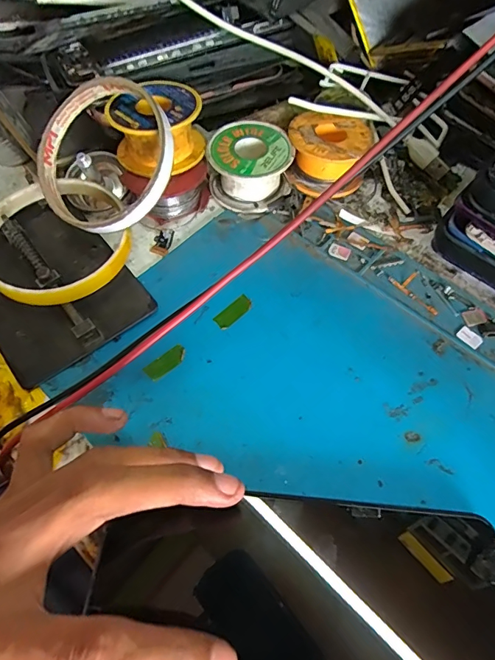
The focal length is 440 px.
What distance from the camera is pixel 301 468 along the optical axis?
0.20 metres

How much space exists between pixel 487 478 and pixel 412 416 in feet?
0.14

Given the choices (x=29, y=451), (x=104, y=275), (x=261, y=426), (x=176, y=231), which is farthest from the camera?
(x=176, y=231)

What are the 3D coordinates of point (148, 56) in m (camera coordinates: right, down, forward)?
(-0.059, -0.163, 0.259)

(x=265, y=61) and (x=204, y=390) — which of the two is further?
(x=265, y=61)

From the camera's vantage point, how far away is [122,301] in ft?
0.79

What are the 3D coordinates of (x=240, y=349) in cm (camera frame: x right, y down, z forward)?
(-0.4, 1.0, 23.1)

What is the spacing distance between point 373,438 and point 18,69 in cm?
34.6

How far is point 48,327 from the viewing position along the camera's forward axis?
0.749 feet

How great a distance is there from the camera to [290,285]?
25.0cm

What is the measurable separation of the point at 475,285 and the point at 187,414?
0.599 feet

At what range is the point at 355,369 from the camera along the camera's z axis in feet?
0.74

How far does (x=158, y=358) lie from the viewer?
8.89 inches

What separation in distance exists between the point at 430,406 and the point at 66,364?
0.605ft

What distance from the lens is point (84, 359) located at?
8.84 inches

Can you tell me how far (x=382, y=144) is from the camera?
19.3 cm

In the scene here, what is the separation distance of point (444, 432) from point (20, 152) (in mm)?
318

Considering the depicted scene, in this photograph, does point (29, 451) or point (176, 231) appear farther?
point (176, 231)

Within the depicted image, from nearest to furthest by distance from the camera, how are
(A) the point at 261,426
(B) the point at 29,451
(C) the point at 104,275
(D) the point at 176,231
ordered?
(B) the point at 29,451 → (A) the point at 261,426 → (C) the point at 104,275 → (D) the point at 176,231

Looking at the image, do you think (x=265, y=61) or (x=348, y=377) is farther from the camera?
(x=265, y=61)

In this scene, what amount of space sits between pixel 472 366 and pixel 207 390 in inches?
5.44

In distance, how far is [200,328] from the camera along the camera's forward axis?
23.6 centimetres

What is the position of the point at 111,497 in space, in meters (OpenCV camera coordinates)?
(-0.044, 0.054, 0.140)
